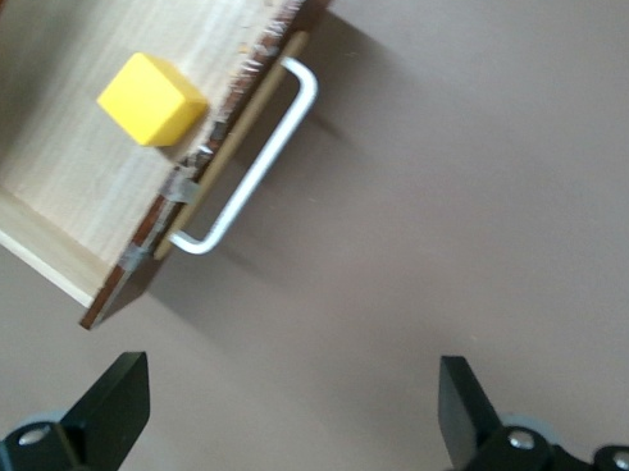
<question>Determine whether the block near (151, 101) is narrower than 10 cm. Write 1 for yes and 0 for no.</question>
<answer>1</answer>
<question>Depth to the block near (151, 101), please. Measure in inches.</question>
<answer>13.8 in</answer>
